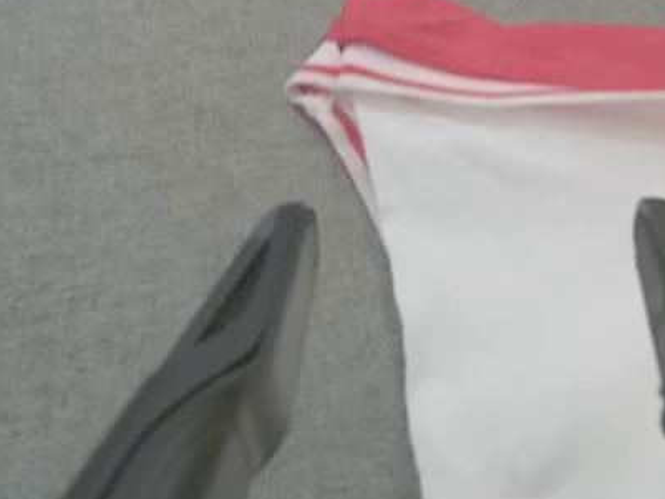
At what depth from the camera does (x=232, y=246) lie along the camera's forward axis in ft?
0.614

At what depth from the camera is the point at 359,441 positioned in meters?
0.159

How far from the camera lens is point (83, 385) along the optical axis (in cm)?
16.8

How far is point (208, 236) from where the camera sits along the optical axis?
7.46 inches

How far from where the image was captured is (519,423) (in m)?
0.151

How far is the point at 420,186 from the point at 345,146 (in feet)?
0.079

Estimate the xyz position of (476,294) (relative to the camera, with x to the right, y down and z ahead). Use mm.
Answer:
(31, 10, 172)

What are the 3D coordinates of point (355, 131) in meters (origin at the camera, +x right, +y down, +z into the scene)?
(0.006, -0.030, 0.203)

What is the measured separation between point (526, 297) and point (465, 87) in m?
0.061

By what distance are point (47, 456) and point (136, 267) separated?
1.68 inches

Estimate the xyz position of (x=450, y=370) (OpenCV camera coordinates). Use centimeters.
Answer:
(2.3, 2.4, 16.1)

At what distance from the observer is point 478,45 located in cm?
21.0

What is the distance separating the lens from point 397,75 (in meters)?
0.207

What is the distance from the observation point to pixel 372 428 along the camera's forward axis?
0.161 m

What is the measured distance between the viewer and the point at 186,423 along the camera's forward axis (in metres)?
0.077

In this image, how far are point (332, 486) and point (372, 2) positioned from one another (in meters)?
0.131

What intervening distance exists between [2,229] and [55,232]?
1.2 cm
